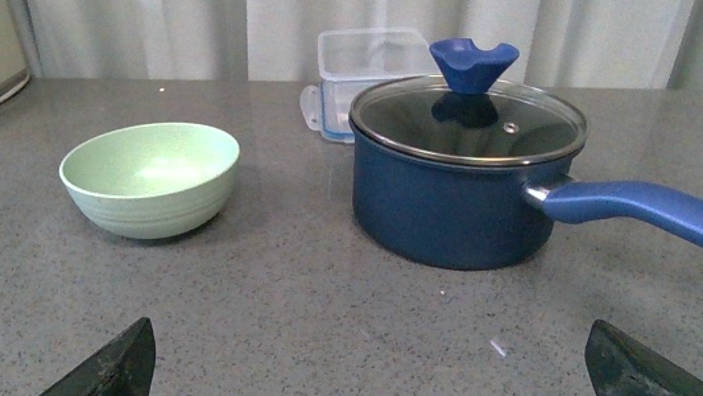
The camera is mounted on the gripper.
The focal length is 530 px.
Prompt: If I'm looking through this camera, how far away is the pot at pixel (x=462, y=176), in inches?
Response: 12.9

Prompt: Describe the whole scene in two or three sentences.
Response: A pale green bowl sits on the left of a speckled grey-brown surface, and a blue pot with a glass lid and a long handle sits on the right. A clear plastic container is partly hidden behind the pot, with a white curtain in the background. Two dark gripper tips show at the bottom corners.

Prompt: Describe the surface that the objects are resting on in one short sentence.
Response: The objects rest on a speckled grey-brown surface.

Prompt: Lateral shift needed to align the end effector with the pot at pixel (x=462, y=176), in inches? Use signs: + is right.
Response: 3.2

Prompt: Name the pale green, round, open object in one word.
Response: Bowl

